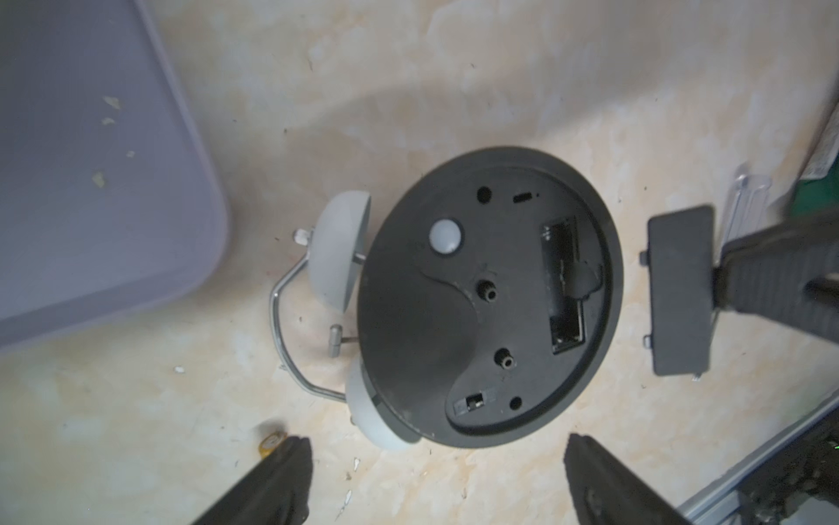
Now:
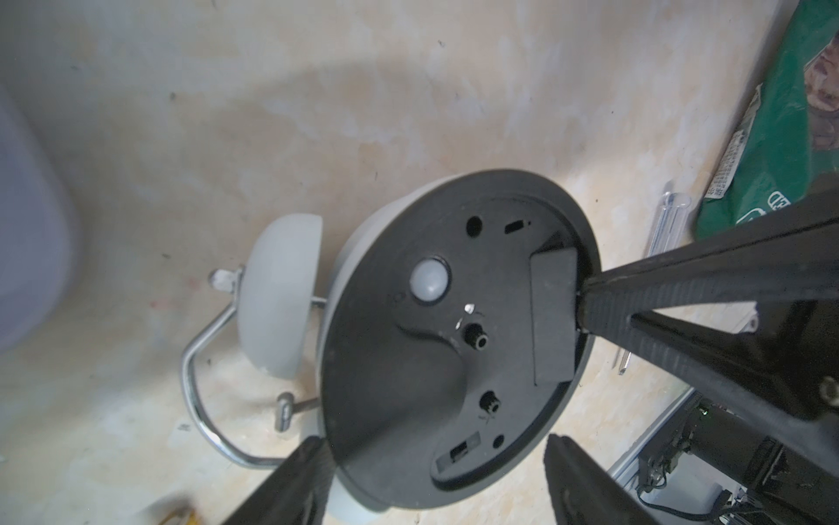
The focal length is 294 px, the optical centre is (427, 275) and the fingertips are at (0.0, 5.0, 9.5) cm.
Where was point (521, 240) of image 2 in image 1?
[530, 210]
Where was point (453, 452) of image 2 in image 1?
[469, 399]
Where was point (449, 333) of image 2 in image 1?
[463, 284]
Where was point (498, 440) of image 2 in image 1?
[515, 401]
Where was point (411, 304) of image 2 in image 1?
[429, 254]
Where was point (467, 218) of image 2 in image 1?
[478, 187]
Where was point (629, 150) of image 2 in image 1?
[682, 135]
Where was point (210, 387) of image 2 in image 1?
[300, 339]
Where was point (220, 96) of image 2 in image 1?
[313, 127]
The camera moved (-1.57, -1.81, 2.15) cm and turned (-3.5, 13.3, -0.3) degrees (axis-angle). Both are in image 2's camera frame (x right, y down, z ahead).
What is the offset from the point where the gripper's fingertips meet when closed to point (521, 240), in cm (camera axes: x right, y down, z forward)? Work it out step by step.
In image 1: (530, 210)
Lens distortion: small
Corrected for the turn = (530, 210) rotated by (3.5, -13.3, 0.3) degrees = (459, 195)
Parallax in x = 459 − 521 = -62 px
Pixels from centre = 459 − 427 = 32 px
Depth = (focal length × move right − pixels from centre × move ahead) ÷ parallax = (294 × (-1.57) − 32 × 2.15) ÷ (-62) = (-461.58 − 68.8) ÷ (-62) = -530.38 ÷ (-62) = 8.6 cm
Right of the camera = (x − centre x) × depth ÷ focal length = (521 − 427) × 8.6 ÷ 294 = 2.7 cm
Down from the camera = (y − centre y) × depth ÷ focal length = (240 − 275) × 8.6 ÷ 294 = -1.0 cm
Offset = (right, down, depth) − fingertips = (2.7, -1.0, 8.6) − (0.0, 5.0, 9.5) = (2.7, -6.0, -0.9) cm
If I closed now, would that point be between the fingertips? no
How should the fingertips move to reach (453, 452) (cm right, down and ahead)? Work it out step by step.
In image 1: (469, 399)
Lens distortion: small
Corrected for the turn = (469, 399) rotated by (3.5, -13.3, 0.3) degrees = (400, 378)
Parallax in y = 378 − 452 = -74 px
Pixels from centre = 378 − 275 = 103 px
Depth = (focal length × move down − pixels from centre × move ahead) ÷ parallax = (294 × (-1.81) − 103 × 2.15) ÷ (-74) = (-532.14 − 221.45) ÷ (-74) = -753.59 ÷ (-74) = 10.2 cm
Right of the camera ≈ 0.9 cm
Down from the camera ≈ 5.7 cm
Offset = (right, down, depth) − fingertips = (0.9, 5.7, 10.2) − (0.0, 5.0, 9.5) = (0.9, 0.7, 0.7) cm
If I closed now, would that point be between the fingertips? yes
